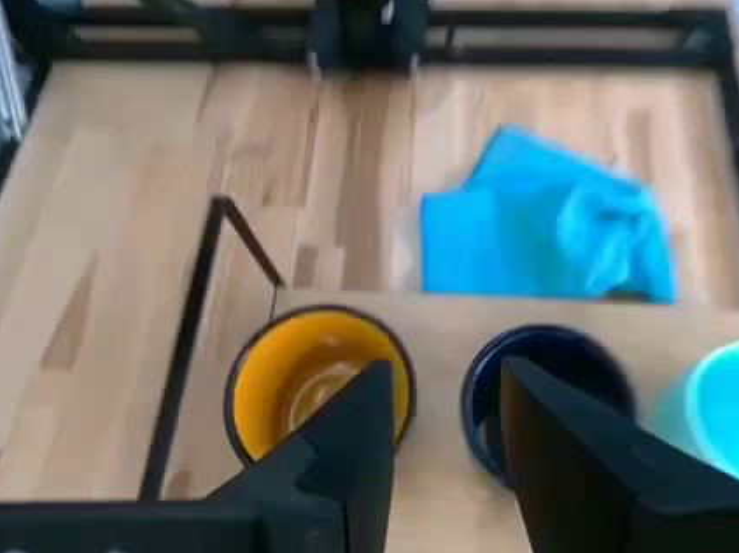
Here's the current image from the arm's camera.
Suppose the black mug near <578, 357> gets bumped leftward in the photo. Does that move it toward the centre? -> Yes
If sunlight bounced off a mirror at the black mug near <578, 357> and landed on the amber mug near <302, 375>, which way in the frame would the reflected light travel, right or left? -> Left
